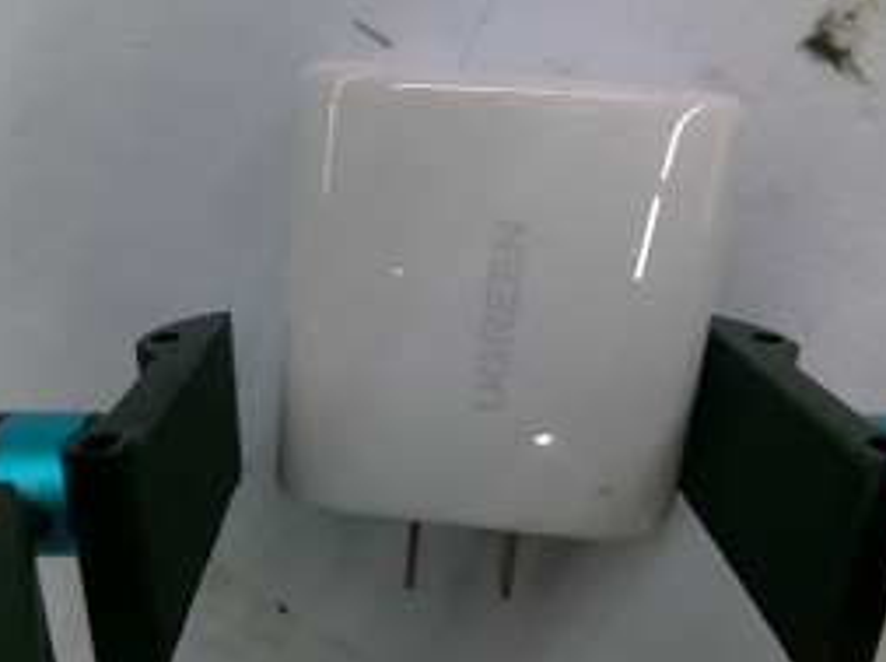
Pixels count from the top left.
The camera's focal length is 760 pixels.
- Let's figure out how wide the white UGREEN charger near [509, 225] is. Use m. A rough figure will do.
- 0.04 metres wide.
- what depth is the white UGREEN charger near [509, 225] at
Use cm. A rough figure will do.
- Approximately 8 centimetres.
